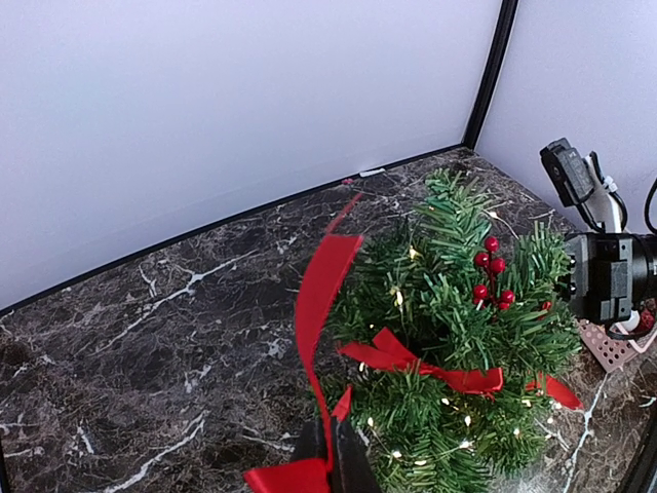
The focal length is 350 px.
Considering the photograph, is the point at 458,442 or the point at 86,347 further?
the point at 86,347

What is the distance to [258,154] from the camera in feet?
1.853

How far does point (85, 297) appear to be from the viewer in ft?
1.448

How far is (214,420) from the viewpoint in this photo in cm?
34.8

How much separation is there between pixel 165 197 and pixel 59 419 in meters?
0.357

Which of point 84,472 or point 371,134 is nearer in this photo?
point 84,472

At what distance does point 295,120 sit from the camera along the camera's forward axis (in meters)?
0.563

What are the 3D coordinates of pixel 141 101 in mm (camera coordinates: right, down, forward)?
(-235, -193, 395)

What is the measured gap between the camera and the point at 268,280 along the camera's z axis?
49.8cm

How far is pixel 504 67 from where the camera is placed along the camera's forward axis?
28.99 inches

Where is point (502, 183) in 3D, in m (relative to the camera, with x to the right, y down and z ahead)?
(0.434, -0.154, 0.752)

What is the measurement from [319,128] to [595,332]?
1.887 feet

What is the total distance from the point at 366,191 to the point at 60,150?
0.530 metres

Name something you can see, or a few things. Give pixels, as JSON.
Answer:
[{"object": "red ribbon bow", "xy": [316, 307]}]

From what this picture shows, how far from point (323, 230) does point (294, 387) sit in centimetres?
27.4

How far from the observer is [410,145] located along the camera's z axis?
786mm

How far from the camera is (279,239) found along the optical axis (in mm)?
557

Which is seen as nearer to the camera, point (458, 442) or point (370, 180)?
point (458, 442)
